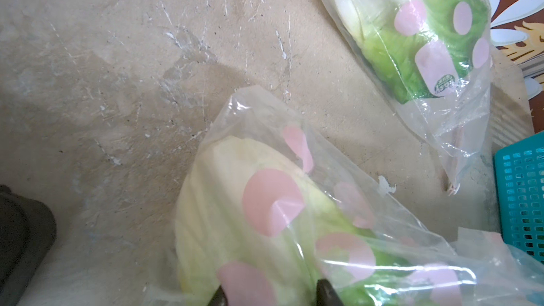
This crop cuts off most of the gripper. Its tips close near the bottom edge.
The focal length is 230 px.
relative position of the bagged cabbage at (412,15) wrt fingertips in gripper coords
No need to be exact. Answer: 12 cm right / 11 cm up / 16 cm forward
